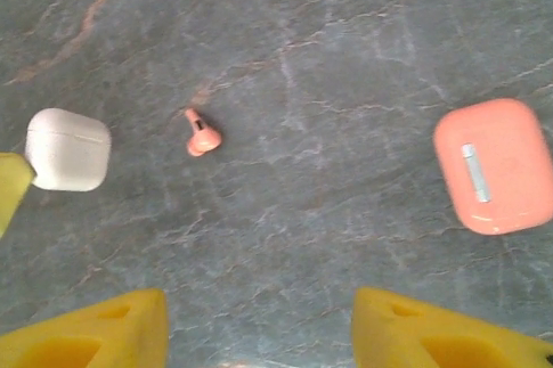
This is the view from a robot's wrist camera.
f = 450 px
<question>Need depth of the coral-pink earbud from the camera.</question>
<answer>269 millimeters</answer>
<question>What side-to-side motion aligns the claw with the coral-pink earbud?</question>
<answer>32 millimeters left</answer>
